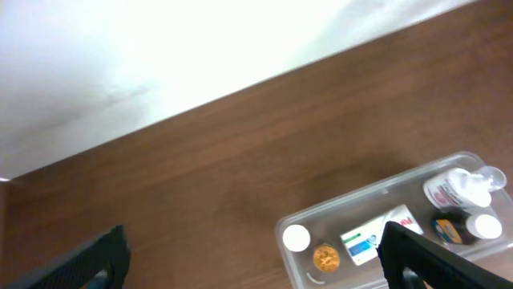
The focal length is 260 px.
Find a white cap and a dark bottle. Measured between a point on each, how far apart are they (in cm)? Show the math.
White cap: at (296, 235), depth ≈ 36.4 cm
Dark bottle: at (460, 227), depth ≈ 36.9 cm
Difference across the image ≈ 23.6 cm
Depth difference = 36.9 - 36.4 = 0.5 cm
Total distance = sqrt(difference across the image^2 + depth difference^2) = sqrt(23.6^2 + 0.5^2) = 23.6 cm
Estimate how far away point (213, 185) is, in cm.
55.7
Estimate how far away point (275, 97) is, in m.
0.601
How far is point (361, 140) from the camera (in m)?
0.525
